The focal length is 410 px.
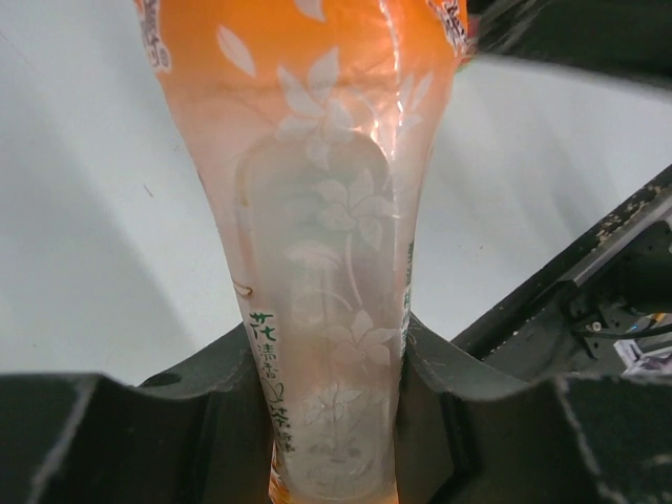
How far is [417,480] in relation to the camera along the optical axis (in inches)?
3.31

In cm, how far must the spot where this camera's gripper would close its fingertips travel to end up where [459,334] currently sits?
26.8

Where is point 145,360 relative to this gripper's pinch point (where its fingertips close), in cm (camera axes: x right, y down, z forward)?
(-13.7, 5.8, 14.3)

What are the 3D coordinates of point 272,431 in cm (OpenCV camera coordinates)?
(-1.8, 4.7, 10.9)

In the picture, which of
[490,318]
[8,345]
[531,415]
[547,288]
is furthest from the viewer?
[547,288]

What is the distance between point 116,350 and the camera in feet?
0.939

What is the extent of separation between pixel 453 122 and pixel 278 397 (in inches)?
14.84

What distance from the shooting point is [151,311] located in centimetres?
29.7

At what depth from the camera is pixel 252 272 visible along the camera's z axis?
0.268 feet

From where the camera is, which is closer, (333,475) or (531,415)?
(531,415)

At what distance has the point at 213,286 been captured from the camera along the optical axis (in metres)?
0.314

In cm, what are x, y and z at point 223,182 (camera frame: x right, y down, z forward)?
(-2.1, -1.3, 7.4)

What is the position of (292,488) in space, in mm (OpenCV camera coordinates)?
(-13, 63, 110)

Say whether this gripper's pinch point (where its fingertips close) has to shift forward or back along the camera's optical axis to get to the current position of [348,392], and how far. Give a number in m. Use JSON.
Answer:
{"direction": "back", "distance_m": 0.054}

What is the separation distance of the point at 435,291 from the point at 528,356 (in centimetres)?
12.2

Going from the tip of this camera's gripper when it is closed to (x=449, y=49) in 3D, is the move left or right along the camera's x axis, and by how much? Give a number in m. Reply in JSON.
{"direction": "right", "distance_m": 0.021}

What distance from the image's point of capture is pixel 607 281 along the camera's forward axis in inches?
17.46

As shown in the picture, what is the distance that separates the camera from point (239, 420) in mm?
79

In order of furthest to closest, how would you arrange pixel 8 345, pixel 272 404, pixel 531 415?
pixel 8 345, pixel 272 404, pixel 531 415

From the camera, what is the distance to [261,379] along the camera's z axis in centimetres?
9.4

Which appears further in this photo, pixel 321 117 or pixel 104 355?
pixel 104 355

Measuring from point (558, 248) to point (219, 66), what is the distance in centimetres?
45.4

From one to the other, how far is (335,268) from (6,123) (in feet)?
1.035

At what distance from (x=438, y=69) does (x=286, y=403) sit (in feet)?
0.255

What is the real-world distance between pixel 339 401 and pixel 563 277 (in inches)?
16.40

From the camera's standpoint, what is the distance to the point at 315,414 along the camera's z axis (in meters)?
0.097
